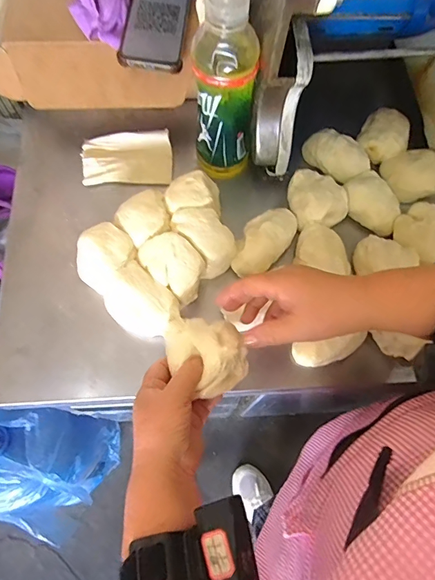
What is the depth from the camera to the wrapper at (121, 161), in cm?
54.5
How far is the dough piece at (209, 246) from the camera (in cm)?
48.6
